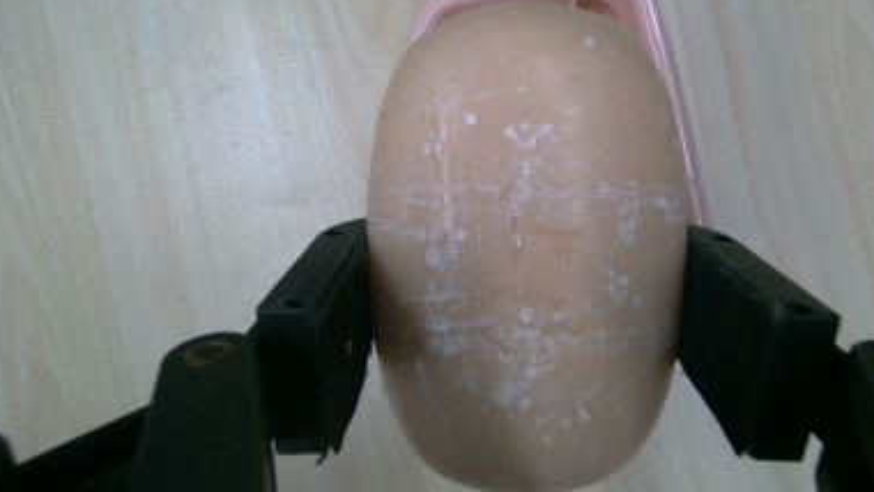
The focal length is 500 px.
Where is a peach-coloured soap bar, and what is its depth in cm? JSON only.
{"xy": [530, 244], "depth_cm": 7.4}
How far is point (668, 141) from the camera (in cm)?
8.2
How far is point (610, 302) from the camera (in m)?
0.076
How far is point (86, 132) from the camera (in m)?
0.204
